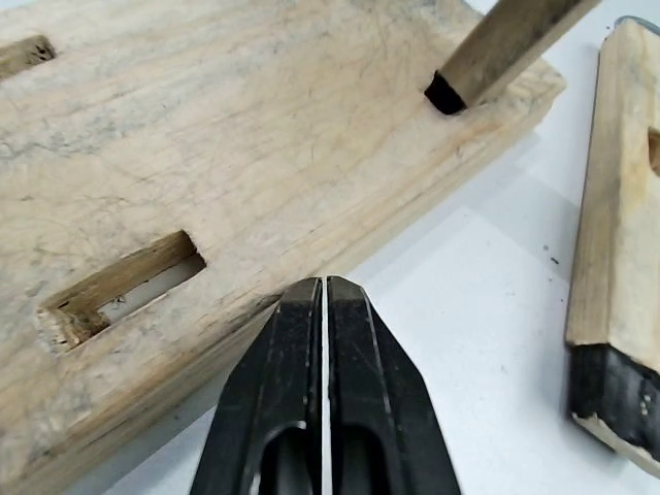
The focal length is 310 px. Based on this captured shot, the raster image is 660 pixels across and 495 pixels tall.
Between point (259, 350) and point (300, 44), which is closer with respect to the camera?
point (259, 350)

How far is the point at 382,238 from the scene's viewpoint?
0.380 feet

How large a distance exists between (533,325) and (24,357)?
0.160m

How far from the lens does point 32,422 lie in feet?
0.226

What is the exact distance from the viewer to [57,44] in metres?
0.112

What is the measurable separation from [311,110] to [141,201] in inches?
2.67

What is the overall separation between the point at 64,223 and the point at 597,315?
178mm

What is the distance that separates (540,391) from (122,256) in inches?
5.64

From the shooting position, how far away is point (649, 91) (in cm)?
16.2

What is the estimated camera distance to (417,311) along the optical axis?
0.118m

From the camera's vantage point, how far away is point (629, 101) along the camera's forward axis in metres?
0.156

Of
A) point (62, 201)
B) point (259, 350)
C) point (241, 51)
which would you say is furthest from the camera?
point (241, 51)

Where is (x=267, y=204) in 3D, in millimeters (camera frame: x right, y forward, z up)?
(-19, 101, 20)

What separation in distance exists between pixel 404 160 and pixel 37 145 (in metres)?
0.121

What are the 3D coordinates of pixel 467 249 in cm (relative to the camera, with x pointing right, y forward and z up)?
(5.8, 13.0, 0.7)

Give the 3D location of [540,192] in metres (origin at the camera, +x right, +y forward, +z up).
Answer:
(0.100, 0.146, 0.035)

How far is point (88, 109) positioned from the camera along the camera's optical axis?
105 millimetres

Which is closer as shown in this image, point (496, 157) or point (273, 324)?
point (273, 324)

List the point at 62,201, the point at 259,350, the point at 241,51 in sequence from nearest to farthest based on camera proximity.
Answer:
the point at 259,350, the point at 62,201, the point at 241,51

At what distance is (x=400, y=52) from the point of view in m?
0.134

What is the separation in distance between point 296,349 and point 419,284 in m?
0.072

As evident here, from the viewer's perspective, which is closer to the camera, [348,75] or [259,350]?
[259,350]

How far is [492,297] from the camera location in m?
0.124
